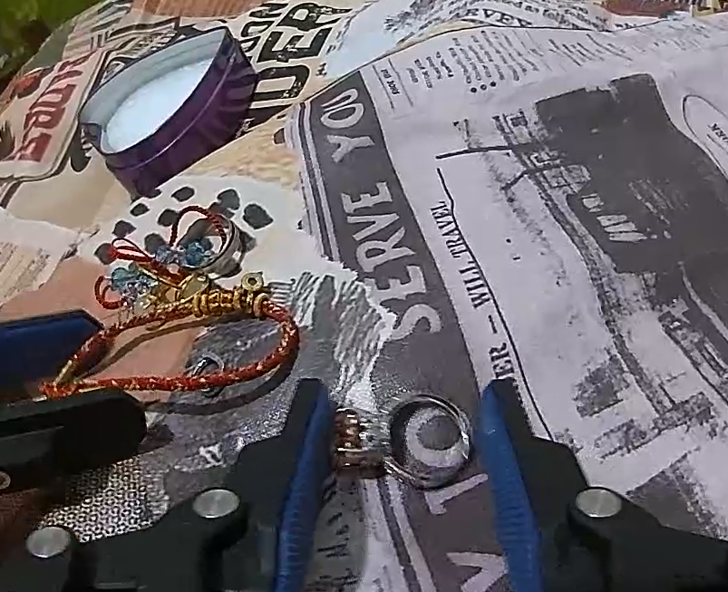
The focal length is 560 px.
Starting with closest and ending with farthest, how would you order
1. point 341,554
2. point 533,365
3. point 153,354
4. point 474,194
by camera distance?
point 341,554 < point 533,365 < point 153,354 < point 474,194

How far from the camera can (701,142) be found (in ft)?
0.580

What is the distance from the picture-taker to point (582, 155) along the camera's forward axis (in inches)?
7.04

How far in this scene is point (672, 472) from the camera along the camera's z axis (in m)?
0.099

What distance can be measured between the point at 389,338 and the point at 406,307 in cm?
1.0

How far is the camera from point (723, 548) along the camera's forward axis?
0.065m

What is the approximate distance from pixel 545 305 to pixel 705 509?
6.5cm

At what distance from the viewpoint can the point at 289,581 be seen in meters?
0.071

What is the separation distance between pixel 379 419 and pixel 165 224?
11.1 centimetres

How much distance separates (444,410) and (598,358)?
0.040 metres

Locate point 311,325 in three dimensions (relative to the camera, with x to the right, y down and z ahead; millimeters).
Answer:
(-13, 8, 142)

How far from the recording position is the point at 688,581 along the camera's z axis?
0.198 ft

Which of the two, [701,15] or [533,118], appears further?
[701,15]

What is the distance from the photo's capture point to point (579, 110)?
0.188 m

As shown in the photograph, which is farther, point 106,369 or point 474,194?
point 474,194

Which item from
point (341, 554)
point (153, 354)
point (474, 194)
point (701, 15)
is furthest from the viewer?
point (701, 15)

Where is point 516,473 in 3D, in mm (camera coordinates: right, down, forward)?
(25, 30, 88)

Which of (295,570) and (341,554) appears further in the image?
(341,554)

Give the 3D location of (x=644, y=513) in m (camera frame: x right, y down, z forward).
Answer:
(0.042, 0.034, 0.073)

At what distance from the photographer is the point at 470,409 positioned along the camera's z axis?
0.393 ft

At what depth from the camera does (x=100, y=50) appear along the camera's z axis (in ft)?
1.215

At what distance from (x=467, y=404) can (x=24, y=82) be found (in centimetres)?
45.3

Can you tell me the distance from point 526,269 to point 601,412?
0.150ft
